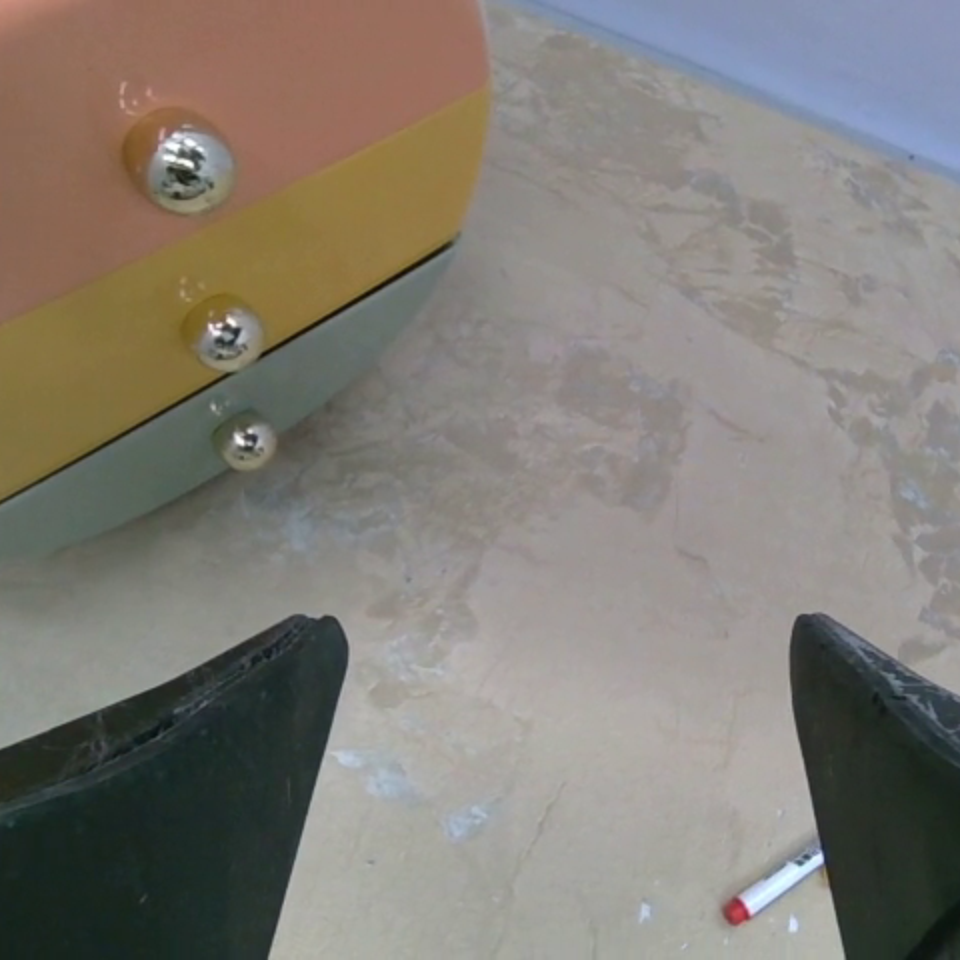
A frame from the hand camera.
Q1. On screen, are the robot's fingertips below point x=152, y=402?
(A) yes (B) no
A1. (A) yes

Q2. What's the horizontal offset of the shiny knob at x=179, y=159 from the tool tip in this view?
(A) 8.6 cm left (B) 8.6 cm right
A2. (A) 8.6 cm left

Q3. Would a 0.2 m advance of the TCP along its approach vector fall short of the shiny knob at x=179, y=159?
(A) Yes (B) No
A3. (B) No

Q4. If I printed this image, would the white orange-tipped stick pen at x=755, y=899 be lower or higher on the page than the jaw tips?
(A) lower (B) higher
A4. (A) lower

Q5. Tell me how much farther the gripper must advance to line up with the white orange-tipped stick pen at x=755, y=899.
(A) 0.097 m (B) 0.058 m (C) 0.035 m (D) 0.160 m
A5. (C) 0.035 m

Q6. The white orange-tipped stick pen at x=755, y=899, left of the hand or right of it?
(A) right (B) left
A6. (A) right

